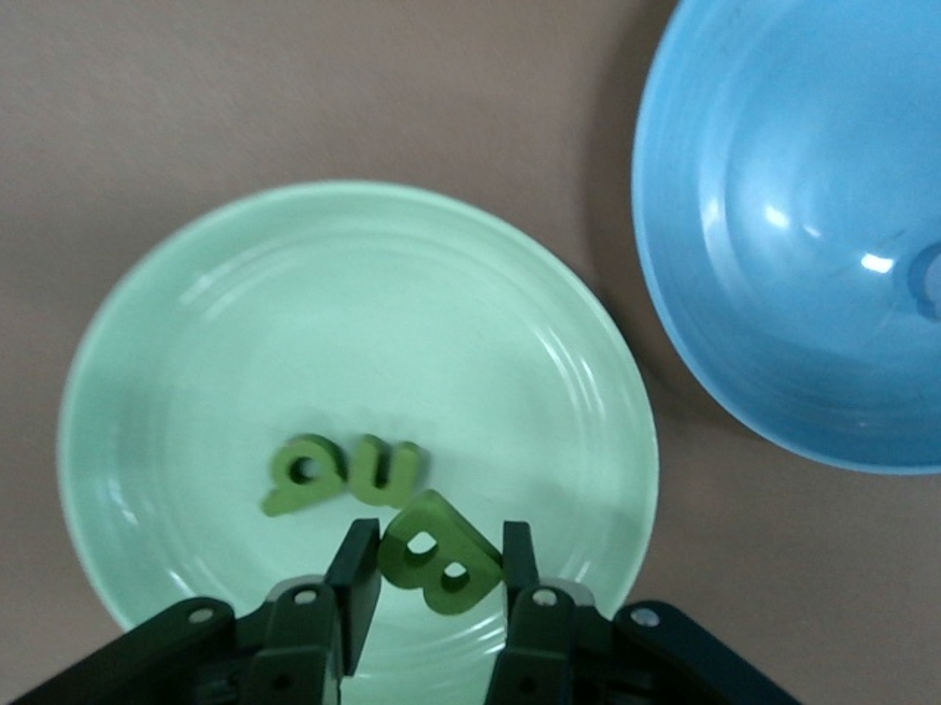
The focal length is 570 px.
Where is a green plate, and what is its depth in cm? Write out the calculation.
Location: (341, 312)
Edge pixels: (62, 408), (646, 395)
Size in pixels = sqrt((646 - 62)^2 + (408 - 395)^2) = 584 px
True size ≈ 18.8 cm
Distance from the camera = focal length * true size / size in pixels = 570 * 18.8 / 584 = 18.3 cm
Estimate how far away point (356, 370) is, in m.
0.20
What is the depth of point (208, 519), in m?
0.21
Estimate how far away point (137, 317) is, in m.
0.18
